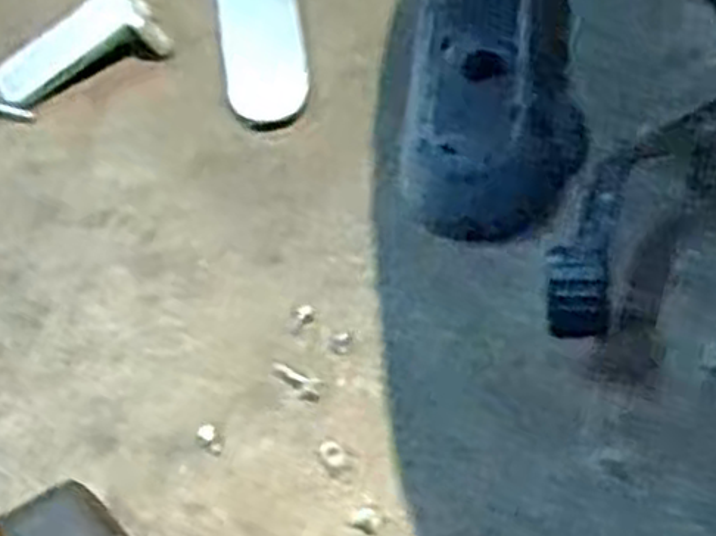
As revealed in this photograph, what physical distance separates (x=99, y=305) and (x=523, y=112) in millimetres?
291

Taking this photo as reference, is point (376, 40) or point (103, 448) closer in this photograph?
point (103, 448)

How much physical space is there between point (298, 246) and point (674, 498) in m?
0.276

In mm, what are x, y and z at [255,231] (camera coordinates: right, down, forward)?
(-64, -23, 707)

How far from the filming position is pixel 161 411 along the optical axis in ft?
2.092

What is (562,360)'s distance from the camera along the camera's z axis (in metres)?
0.631

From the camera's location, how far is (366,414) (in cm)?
62.7

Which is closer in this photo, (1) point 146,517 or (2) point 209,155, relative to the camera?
(1) point 146,517

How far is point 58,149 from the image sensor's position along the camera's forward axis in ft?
2.466

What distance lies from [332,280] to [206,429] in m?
0.122

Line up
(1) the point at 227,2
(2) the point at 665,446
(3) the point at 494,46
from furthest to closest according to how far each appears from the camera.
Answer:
(1) the point at 227,2
(3) the point at 494,46
(2) the point at 665,446

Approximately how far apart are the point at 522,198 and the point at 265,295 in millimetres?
168

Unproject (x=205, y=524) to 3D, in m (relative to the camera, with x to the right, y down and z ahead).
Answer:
(-0.081, 0.138, 0.598)

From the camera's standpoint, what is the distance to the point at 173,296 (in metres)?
0.685

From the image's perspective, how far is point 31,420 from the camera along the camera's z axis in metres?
0.653

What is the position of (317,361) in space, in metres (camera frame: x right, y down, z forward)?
(-0.023, 0.055, 0.647)

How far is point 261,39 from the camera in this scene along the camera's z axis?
2.597 ft

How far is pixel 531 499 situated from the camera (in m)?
0.589

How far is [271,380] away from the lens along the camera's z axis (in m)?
0.639

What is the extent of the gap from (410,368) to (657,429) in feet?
0.479

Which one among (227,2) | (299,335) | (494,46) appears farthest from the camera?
(227,2)

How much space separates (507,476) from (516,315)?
99 mm
